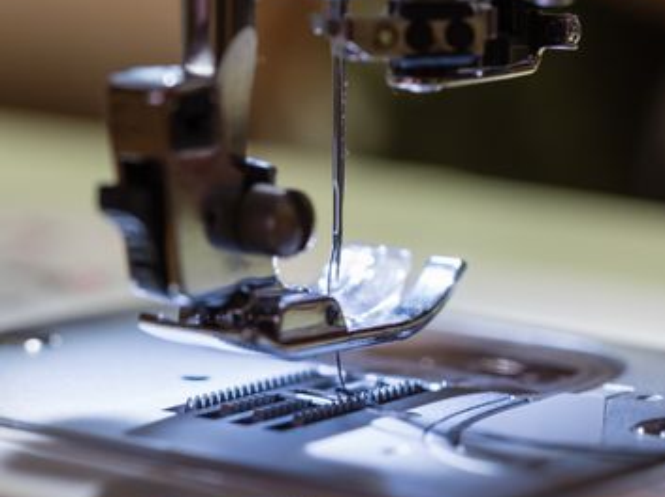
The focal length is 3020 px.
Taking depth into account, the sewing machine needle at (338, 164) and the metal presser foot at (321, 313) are 15 millimeters apart.
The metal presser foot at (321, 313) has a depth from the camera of 252 millimeters.
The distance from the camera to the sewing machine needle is 261 millimeters.
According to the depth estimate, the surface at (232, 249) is 244 millimeters from the camera.
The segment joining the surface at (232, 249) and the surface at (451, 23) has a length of 26 millimeters.
